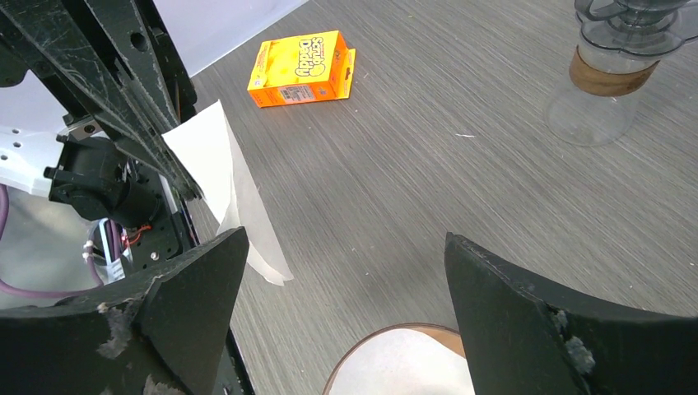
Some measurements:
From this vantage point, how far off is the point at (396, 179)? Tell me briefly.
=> 45.4 cm from the camera.
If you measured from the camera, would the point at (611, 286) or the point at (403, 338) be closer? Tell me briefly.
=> The point at (403, 338) is nearer.
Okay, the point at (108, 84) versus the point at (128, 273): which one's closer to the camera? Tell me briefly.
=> The point at (108, 84) is nearer.
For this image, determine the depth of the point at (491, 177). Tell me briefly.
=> Somewhere near 42.1 cm.
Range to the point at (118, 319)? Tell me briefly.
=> 6.8 cm.
